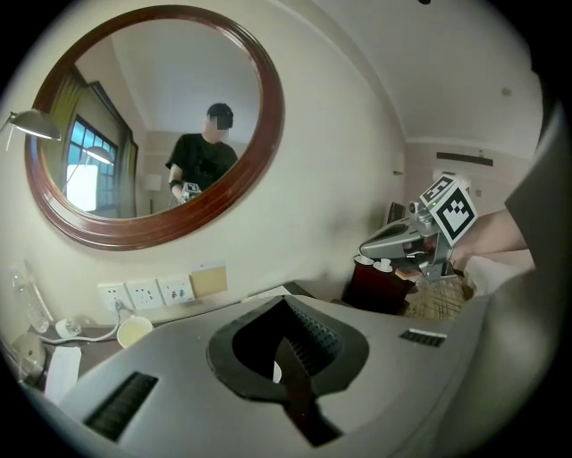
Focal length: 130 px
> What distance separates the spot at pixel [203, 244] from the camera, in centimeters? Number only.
33.9
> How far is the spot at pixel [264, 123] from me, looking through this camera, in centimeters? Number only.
35.1
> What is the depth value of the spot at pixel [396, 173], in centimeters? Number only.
157.1
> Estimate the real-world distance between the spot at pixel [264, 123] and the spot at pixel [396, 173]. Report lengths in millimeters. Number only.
2171
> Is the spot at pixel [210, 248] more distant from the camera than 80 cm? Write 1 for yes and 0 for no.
0
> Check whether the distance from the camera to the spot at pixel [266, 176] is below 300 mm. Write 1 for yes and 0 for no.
0
